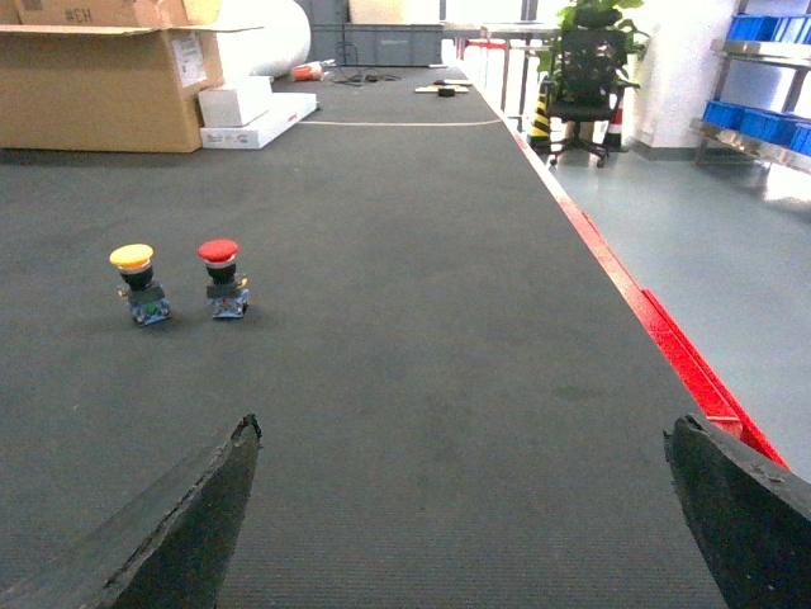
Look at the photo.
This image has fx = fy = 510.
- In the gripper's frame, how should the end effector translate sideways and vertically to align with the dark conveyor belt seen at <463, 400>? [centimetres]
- Right by 2.7 cm, down by 21.3 cm
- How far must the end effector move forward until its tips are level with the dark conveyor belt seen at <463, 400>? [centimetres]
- 26.7 cm
